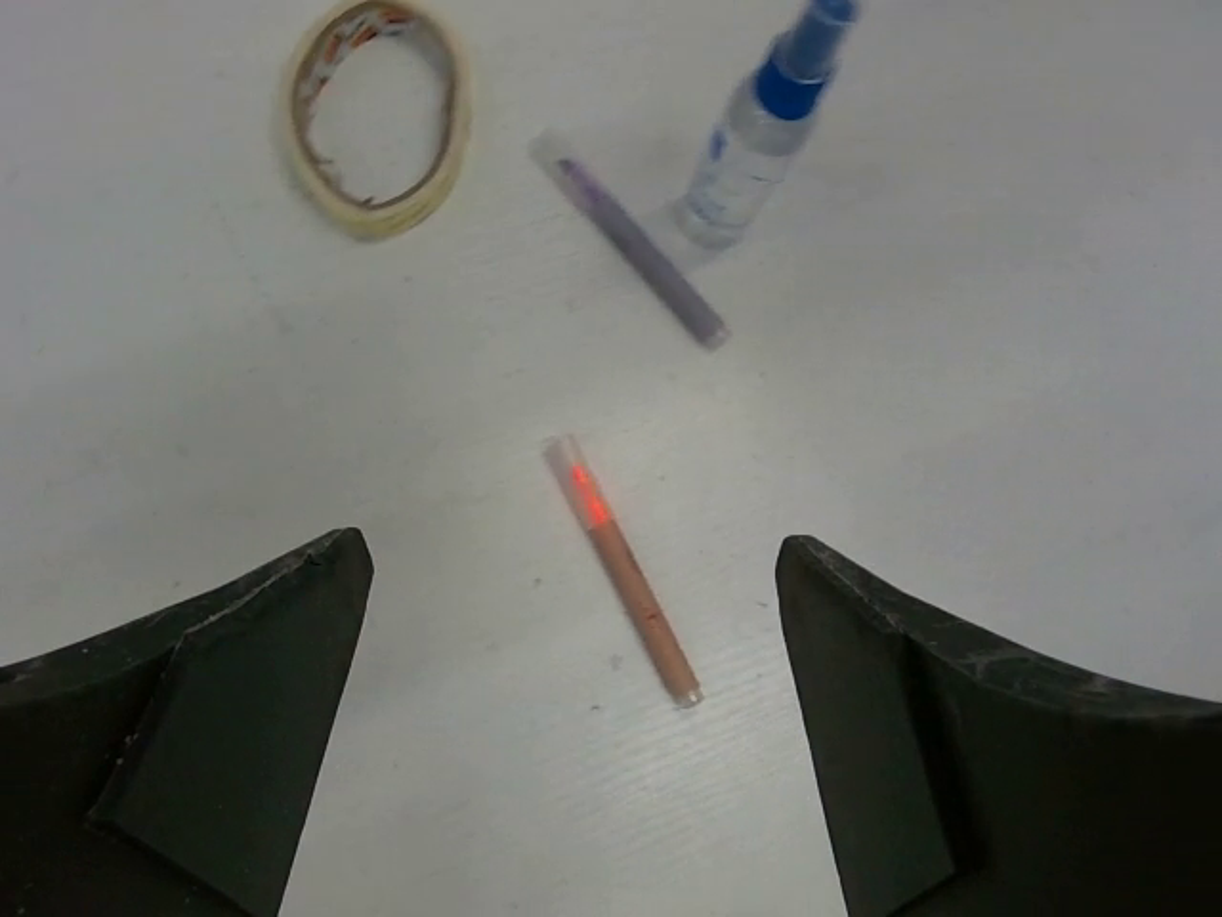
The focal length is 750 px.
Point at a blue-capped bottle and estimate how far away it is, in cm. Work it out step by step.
Pixel: (766, 125)
Edge pixels: (731, 98), (807, 138)
Size in the image = √((807 - 731)² + (138 - 98)²) = 86 px
Actual size ≈ 3.0 cm
Distance from the camera = focal length × actual size / size in the image = 750 × 3.0 / 86 = 26.2 cm
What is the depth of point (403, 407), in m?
0.31
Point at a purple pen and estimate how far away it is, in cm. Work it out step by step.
Pixel: (604, 211)
Edge pixels: (539, 140), (722, 342)
Size in the image = √((722 - 539)² + (342 - 140)²) = 273 px
Actual size ≈ 12.2 cm
Distance from the camera = focal length × actual size / size in the image = 750 × 12.2 / 273 = 33.5 cm
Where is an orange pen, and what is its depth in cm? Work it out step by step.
Pixel: (566, 459)
Edge pixels: (556, 440), (692, 705)
Size in the image = √((692 - 556)² + (705 - 440)²) = 298 px
Actual size ≈ 12.1 cm
Distance from the camera = focal length × actual size / size in the image = 750 × 12.1 / 298 = 30.5 cm
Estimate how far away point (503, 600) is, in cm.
30.1
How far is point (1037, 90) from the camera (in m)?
0.37
